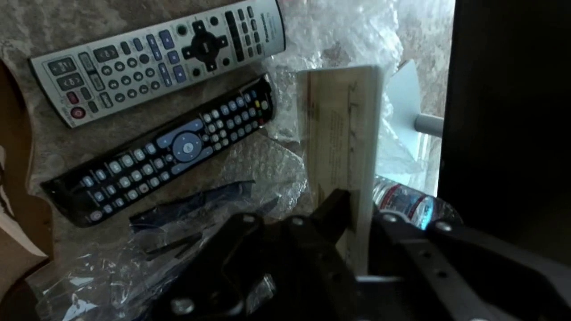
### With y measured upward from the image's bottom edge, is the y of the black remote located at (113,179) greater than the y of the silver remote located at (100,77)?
no

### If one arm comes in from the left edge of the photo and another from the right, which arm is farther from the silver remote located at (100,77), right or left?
right

